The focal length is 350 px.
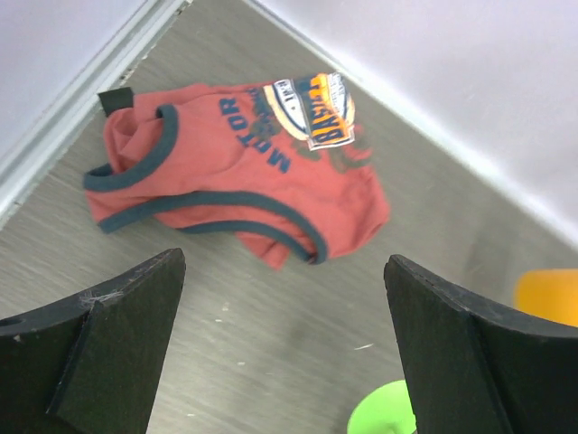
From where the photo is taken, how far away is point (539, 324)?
76mm

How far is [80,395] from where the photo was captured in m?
0.08

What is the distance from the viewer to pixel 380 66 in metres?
0.51

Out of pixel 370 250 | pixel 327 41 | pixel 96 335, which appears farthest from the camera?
pixel 327 41

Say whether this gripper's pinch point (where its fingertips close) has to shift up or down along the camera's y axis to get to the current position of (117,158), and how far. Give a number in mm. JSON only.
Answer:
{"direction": "up", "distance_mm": 81}

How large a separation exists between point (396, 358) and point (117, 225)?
1.249 feet

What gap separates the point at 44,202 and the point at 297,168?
0.939ft

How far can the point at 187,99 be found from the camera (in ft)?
1.36

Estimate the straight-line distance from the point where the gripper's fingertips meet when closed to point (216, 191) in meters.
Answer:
0.24

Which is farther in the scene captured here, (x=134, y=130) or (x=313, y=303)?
(x=313, y=303)

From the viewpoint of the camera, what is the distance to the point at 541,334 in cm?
6.4

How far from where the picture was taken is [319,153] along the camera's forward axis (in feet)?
1.54

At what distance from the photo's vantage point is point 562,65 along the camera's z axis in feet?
1.29

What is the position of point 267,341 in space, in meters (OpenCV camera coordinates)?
(-0.026, 0.146, 0.420)

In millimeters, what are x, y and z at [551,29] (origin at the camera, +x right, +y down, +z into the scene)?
(275, -198, 368)

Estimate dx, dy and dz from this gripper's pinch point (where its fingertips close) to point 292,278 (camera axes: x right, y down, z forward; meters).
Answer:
(0.006, 0.057, 0.293)

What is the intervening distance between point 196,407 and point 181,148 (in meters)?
0.28

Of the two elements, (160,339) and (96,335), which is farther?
(160,339)

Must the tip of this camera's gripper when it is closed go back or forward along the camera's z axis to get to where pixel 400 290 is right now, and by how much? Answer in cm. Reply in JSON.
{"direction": "back", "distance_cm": 2.0}

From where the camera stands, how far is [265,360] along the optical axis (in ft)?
1.36

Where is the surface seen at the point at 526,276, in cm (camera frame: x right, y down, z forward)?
(29.3, 7.1, 43.2)

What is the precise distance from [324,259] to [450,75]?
0.30 meters

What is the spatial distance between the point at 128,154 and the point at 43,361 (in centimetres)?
33.3

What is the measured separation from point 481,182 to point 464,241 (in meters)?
0.11

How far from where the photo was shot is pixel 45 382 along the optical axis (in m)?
0.07

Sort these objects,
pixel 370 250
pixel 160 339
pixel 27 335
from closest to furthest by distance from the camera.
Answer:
1. pixel 27 335
2. pixel 160 339
3. pixel 370 250

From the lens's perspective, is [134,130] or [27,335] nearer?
[27,335]
